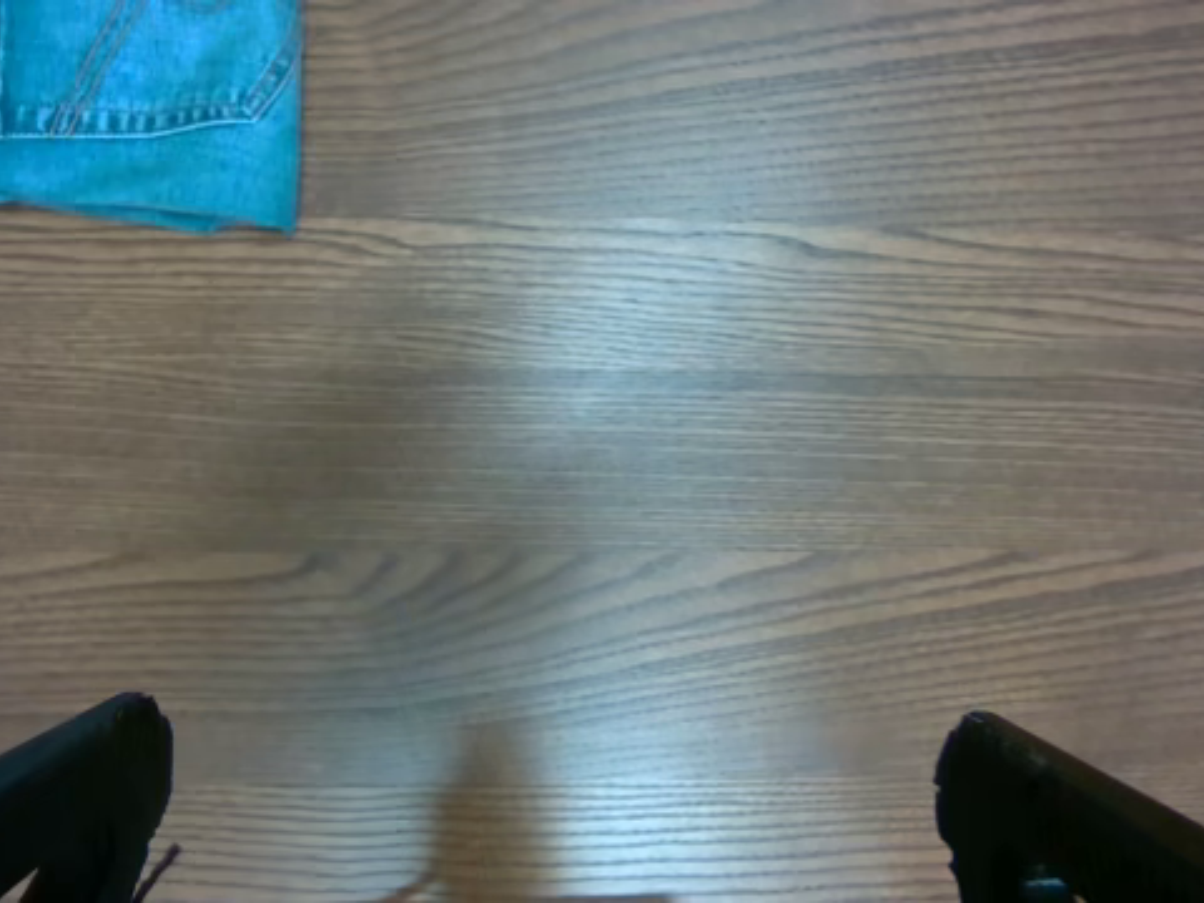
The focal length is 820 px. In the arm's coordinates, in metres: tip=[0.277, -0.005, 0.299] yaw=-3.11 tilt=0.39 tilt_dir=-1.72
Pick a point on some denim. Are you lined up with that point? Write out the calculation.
Denim: pixel (101, 109)
Where the gripper would land: (511, 473)
Gap right in the picture ≈ -0.178 m
Gap up in the picture ≈ 0.161 m
Picture right, in the arm's axes = (cos(yaw), sin(yaw)) = (cos(-3.11), sin(-3.11)) = (-1.000, -0.032)
Picture up, in the arm's axes = (-sin(yaw), cos(yaw)) = (0.032, -1.000)
Move = gap right × picture right + gap up × picture up = -0.178 × (-1.000, -0.032) + 0.161 × (0.032, -1.000) = (0.183, -0.155) m
Target = tip + move = (0.277, -0.005) + (0.183, -0.155) = (0.460, -0.160) m
Distance to move = √(0.183² + (-0.155)²) = 0.240 m
Lined up (within 0.02 m)? 0.240 ≥ 0.02, so no
